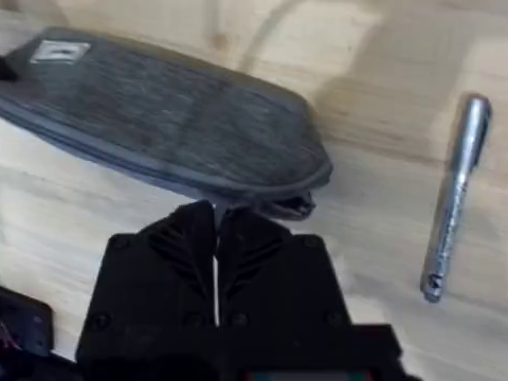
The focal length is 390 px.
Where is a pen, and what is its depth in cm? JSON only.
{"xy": [454, 196], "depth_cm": 24.3}
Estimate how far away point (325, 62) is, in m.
0.246
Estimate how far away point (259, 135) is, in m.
0.222
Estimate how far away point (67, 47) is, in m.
0.253
